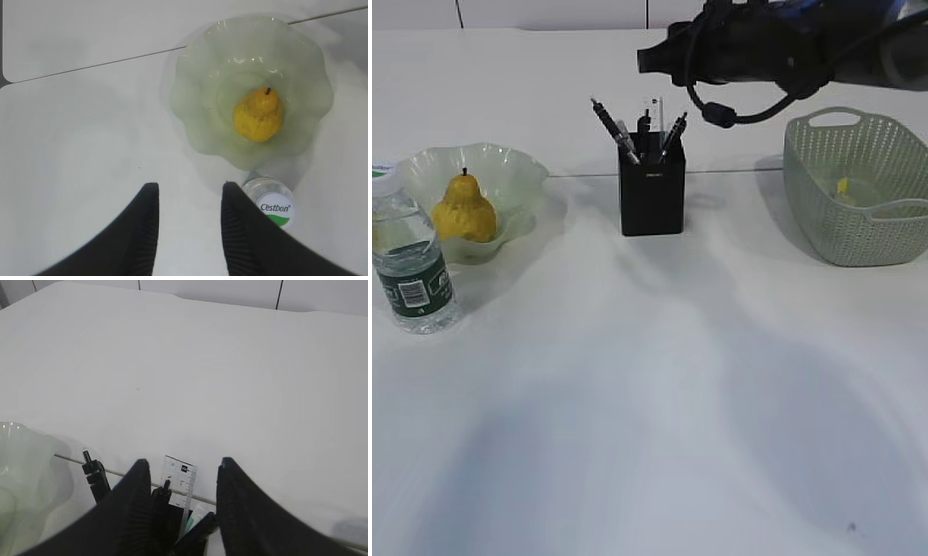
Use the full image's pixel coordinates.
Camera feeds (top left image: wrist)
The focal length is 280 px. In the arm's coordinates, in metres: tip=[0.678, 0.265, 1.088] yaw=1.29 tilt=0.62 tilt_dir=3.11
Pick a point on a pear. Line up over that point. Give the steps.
Pear: pixel (259, 115)
Going straight down, the gripper lands at: (221, 198)
Offset right in the image ≈ 0.053 m
Offset up in the image ≈ 0.105 m
Image right, in the arm's axes = (cos(yaw), sin(yaw)) = (cos(1.29), sin(1.29)) = (0.277, 0.961)
Image up, in the arm's axes = (-sin(yaw), cos(yaw)) = (-0.961, 0.277)
Move = offset right * image right + offset up * image up = 0.053 * (0.277, 0.961) + 0.105 * (-0.961, 0.277) = (-0.086, 0.080) m
Goal = tip + move = (0.678, 0.265) + (-0.086, 0.080) = (0.592, 0.345) m
Length of the move = sqrt((-0.086)^2 + 0.080^2) = 0.117 m
Lined up already (within 0.02 m)? 0.117 >= 0.02, so no
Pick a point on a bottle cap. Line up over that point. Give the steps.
Bottle cap: pixel (275, 208)
Going straight down, the gripper lands at: (221, 198)
Offset right in the image ≈ 0.052 m
Offset up in the image ≈ -0.006 m
Image right, in the arm's axes = (cos(yaw), sin(yaw)) = (cos(1.29), sin(1.29)) = (0.277, 0.961)
Image up, in the arm's axes = (-sin(yaw), cos(yaw)) = (-0.961, 0.277)
Move = offset right * image right + offset up * image up = 0.052 * (0.277, 0.961) + (-0.006) * (-0.961, 0.277) = (0.020, 0.048) m
Goal = tip + move = (0.678, 0.265) + (0.020, 0.048) = (0.698, 0.313) m
Length of the move = sqrt(0.020^2 + 0.048^2) = 0.052 m
Lined up already (within 0.02 m)? 0.052 >= 0.02, so no
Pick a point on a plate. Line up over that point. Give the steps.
Plate: pixel (195, 103)
Going straight down, the gripper lands at: (221, 198)
Offset right in the image ≈ -0.035 m
Offset up in the image ≈ 0.141 m
Image right, in the arm's axes = (cos(yaw), sin(yaw)) = (cos(1.29), sin(1.29)) = (0.277, 0.961)
Image up, in the arm's axes = (-sin(yaw), cos(yaw)) = (-0.961, 0.277)
Move = offset right * image right + offset up * image up = -0.035 * (0.277, 0.961) + 0.141 * (-0.961, 0.277) = (-0.145, 0.005) m
Goal = tip + move = (0.678, 0.265) + (-0.145, 0.005) = (0.533, 0.270) m
Length of the move = sqrt((-0.145)^2 + 0.005^2) = 0.145 m
Lined up already (within 0.02 m)? 0.145 >= 0.02, so no
